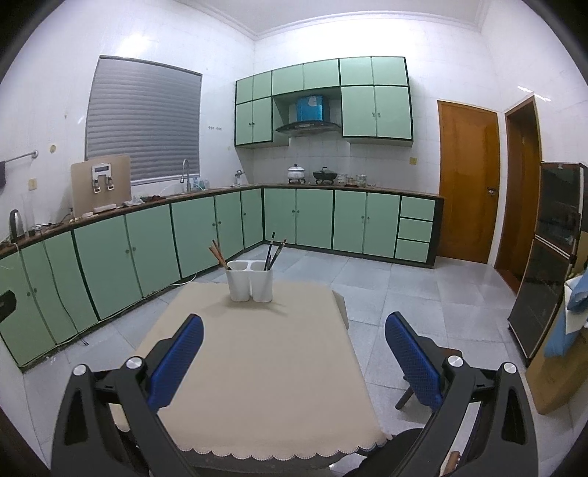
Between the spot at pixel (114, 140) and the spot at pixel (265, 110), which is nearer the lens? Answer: The spot at pixel (114, 140) is nearer the lens.
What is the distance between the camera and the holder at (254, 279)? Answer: Depth: 0.70 m.
